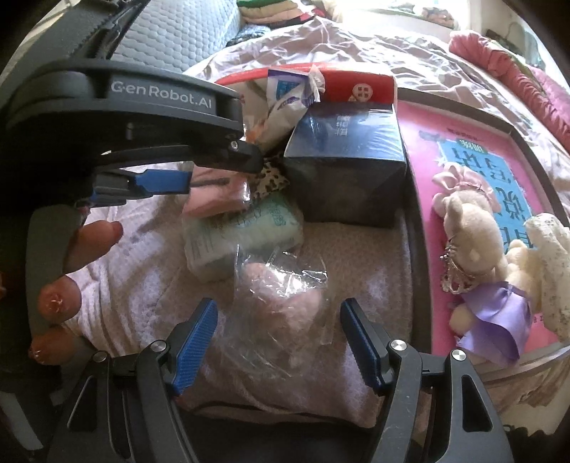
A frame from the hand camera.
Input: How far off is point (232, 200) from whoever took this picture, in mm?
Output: 122
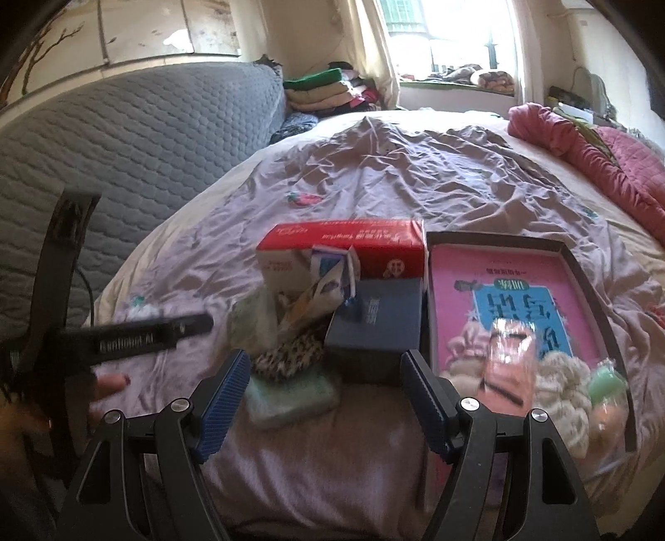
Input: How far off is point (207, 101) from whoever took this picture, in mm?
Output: 756
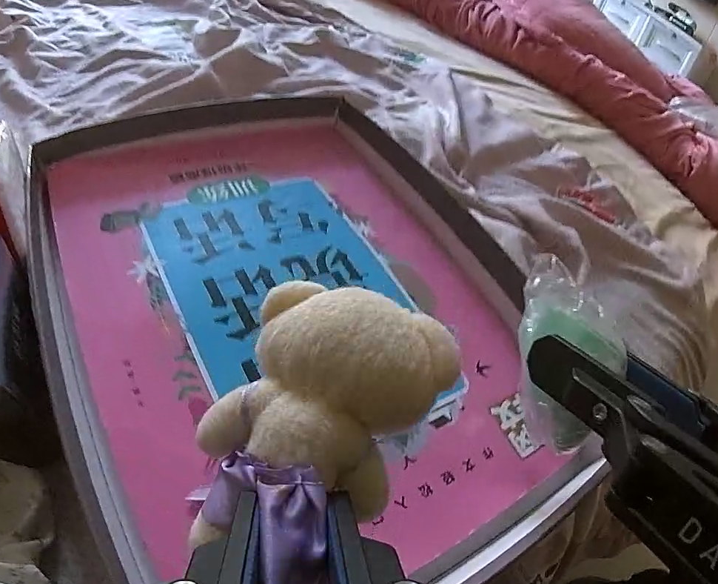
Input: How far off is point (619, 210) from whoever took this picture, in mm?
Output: 387
